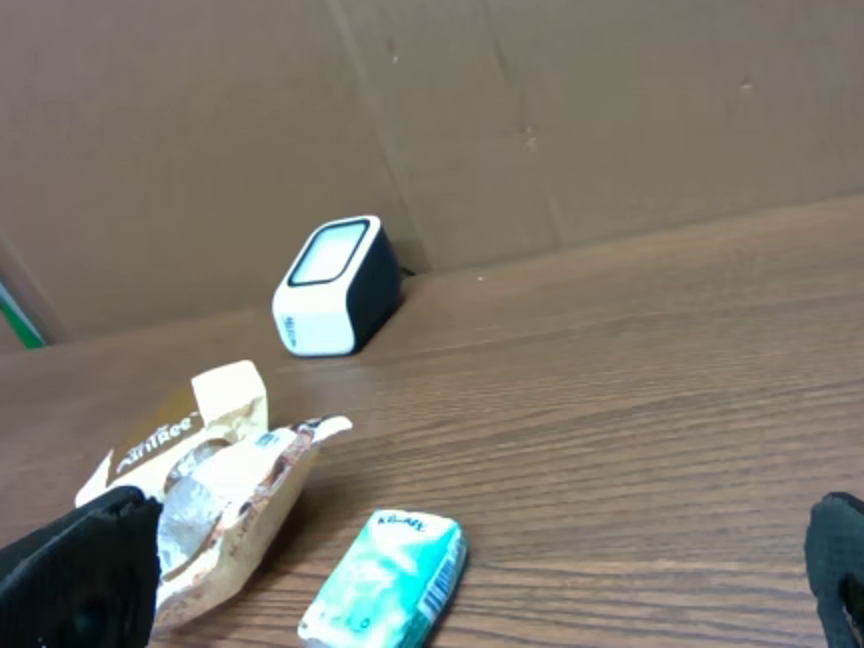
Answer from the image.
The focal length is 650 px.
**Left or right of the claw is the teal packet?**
left

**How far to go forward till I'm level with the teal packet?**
14 centimetres

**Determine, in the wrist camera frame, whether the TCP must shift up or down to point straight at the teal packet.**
down

